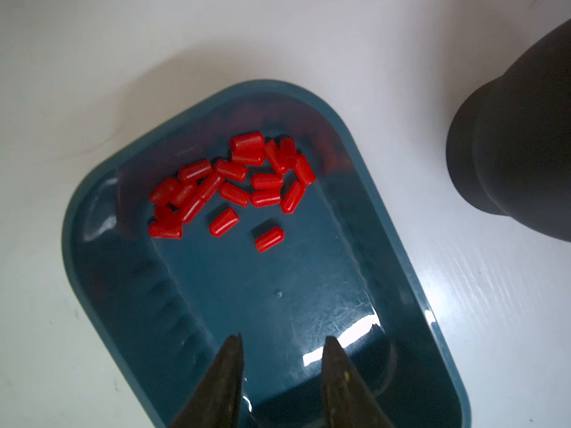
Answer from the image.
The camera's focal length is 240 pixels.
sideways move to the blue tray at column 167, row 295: 3.5 inches left
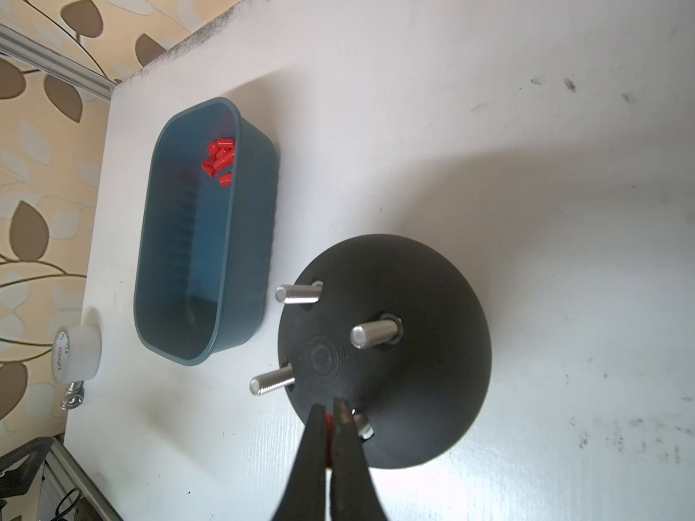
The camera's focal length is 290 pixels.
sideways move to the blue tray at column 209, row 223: 6.1 inches left
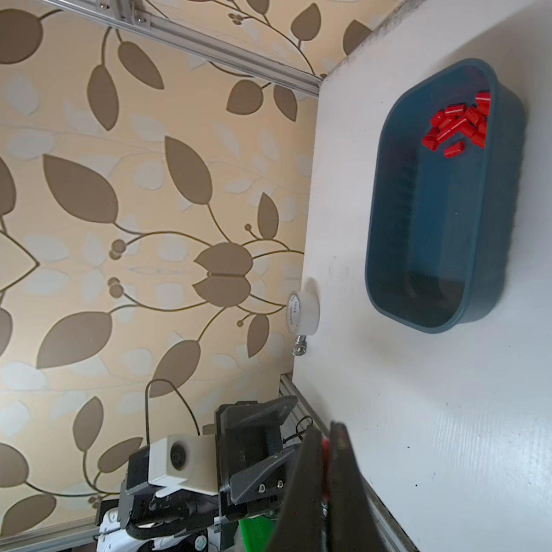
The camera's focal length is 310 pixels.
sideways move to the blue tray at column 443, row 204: 5.8 inches right
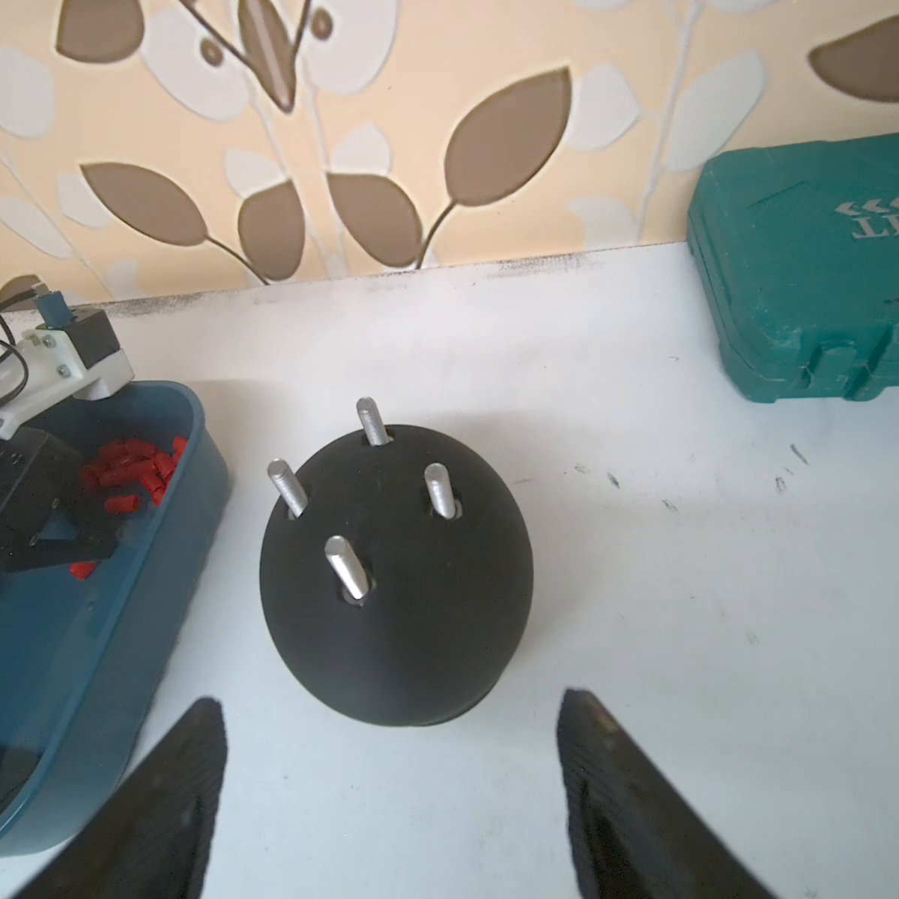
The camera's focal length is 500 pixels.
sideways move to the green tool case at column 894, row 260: 10.9 inches right
